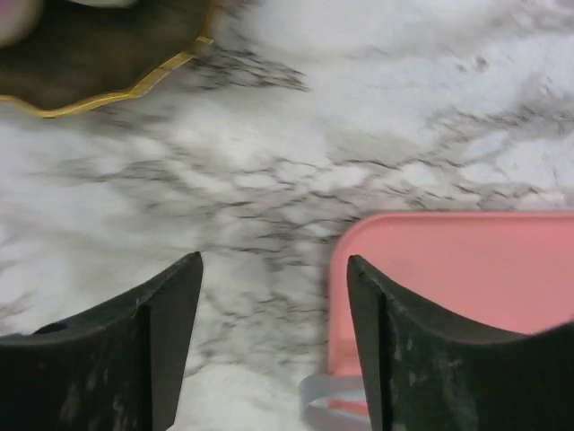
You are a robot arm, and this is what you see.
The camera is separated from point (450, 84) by 20.5 cm.
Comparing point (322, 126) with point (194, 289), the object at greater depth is point (322, 126).
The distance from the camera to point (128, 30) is 18.5 cm.
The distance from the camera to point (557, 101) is 20.6 cm.
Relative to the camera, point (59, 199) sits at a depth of 20.8 cm.
